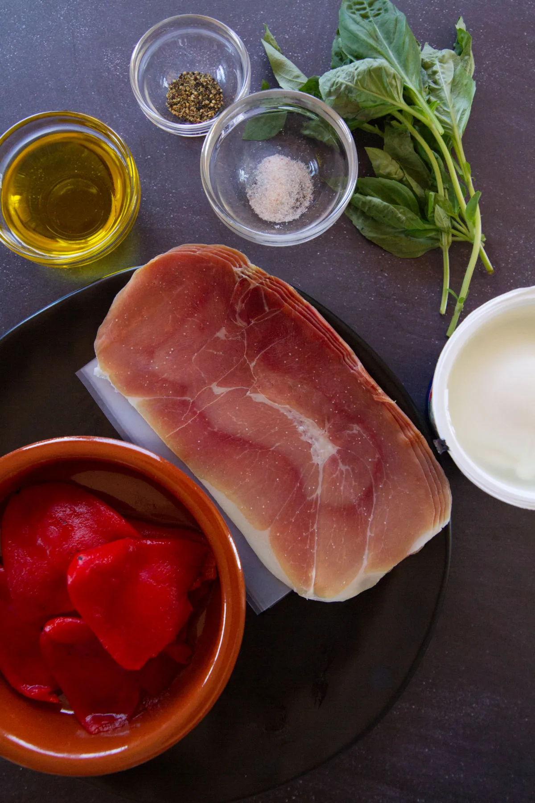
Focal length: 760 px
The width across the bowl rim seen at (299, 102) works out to 81mm.
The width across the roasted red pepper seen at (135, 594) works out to 58mm.
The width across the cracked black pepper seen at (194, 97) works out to 27mm.
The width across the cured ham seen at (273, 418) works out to 95mm.
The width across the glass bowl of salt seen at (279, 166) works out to 82mm.
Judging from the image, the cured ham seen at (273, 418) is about 189mm long.
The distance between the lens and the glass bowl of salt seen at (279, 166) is 405mm.
